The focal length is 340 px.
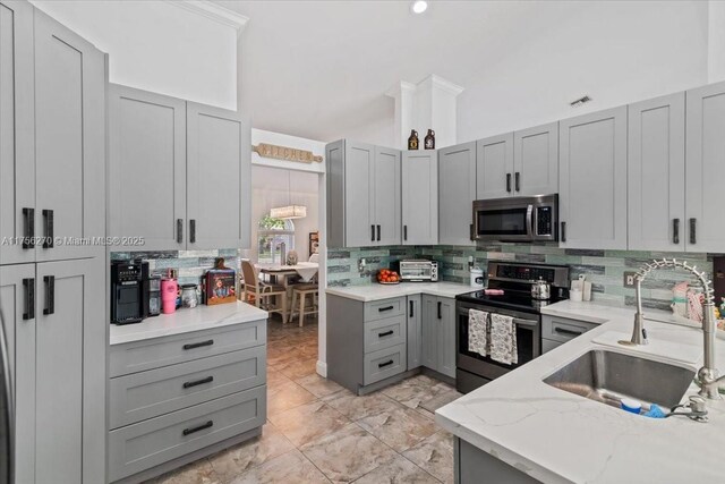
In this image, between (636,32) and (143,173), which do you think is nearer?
(143,173)

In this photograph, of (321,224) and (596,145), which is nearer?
(596,145)

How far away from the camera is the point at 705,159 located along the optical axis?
84.2 inches

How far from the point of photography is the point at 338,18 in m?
2.95

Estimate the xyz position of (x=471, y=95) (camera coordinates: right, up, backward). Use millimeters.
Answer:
(1302, 1740, -4098)

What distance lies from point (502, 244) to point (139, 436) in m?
3.26

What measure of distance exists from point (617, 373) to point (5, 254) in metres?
2.61

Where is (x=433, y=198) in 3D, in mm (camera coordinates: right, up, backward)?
(761, 463, -3697)

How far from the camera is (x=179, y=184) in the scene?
230 centimetres

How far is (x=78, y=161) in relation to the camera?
1.63m

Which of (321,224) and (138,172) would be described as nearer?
(138,172)

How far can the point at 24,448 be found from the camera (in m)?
1.38

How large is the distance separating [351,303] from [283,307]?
282cm

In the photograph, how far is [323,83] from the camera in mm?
3766

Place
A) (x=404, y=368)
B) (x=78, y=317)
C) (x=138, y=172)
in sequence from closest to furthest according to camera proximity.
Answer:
1. (x=78, y=317)
2. (x=138, y=172)
3. (x=404, y=368)

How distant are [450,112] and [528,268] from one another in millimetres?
2069

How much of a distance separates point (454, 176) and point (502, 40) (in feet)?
5.05

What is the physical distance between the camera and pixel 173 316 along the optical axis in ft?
7.57

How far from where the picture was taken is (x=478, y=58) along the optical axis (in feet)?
12.4

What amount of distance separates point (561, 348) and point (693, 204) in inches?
58.0

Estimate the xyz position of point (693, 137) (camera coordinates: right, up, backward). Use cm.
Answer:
(209, 66, -217)

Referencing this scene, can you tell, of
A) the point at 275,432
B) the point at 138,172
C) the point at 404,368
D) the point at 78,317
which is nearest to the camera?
the point at 78,317

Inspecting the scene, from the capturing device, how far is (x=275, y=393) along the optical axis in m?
3.21
